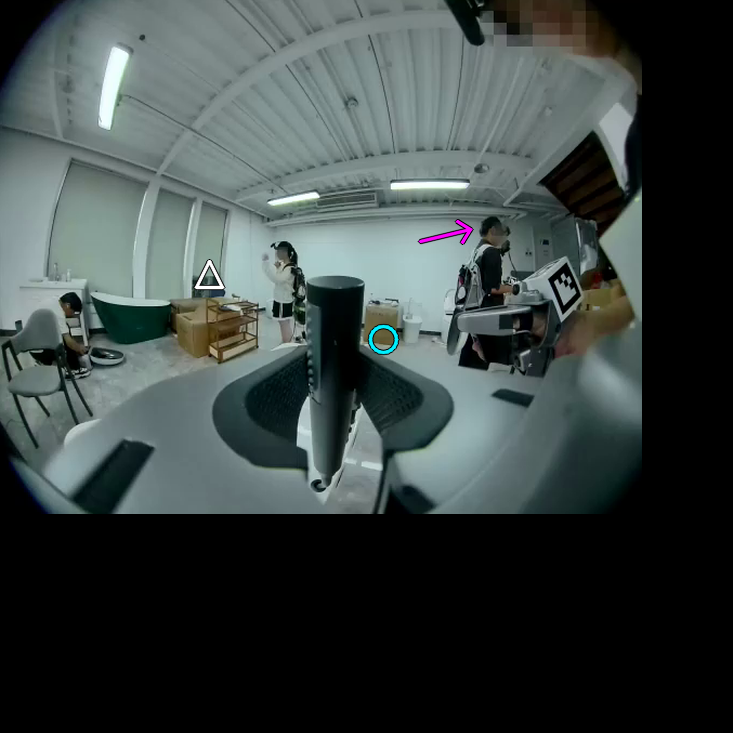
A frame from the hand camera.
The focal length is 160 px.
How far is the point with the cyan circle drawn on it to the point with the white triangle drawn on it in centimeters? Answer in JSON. {"result_cm": 390}
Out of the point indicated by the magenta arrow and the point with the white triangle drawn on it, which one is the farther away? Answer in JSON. {"result": "point with the white triangle drawn on it"}
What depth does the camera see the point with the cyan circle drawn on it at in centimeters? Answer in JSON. {"result_cm": 259}
